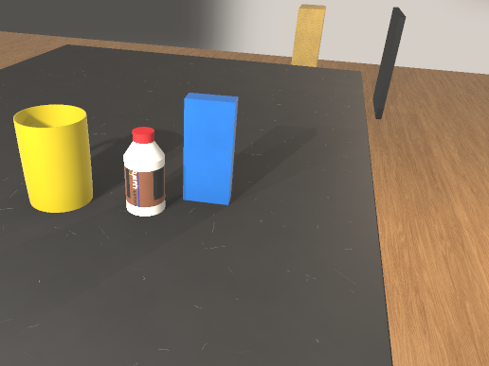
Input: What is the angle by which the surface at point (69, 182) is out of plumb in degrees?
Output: 1°
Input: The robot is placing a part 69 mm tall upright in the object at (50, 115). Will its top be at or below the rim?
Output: yes
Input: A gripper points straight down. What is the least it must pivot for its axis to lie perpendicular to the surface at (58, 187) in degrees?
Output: 89°
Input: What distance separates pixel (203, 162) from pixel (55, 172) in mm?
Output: 208 mm
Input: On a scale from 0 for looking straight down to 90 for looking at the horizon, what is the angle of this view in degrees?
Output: 63°
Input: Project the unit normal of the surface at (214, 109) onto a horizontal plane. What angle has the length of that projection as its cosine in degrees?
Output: 0°
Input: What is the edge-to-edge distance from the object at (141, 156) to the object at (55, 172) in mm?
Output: 55 mm
